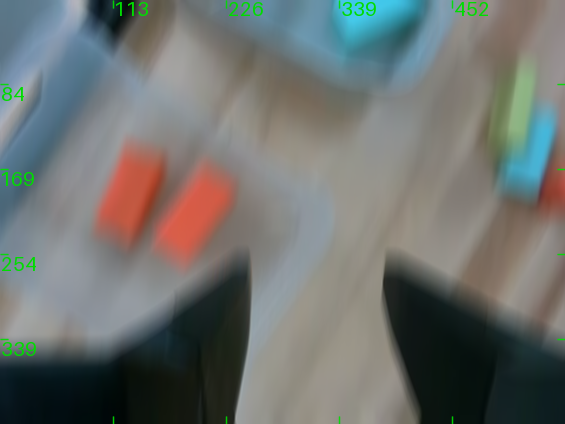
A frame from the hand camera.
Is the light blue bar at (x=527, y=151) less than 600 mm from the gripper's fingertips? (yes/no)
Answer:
yes
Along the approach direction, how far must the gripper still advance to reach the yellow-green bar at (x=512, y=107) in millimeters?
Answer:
194 mm
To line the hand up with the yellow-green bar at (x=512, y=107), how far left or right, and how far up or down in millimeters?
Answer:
152 mm right and 35 mm up
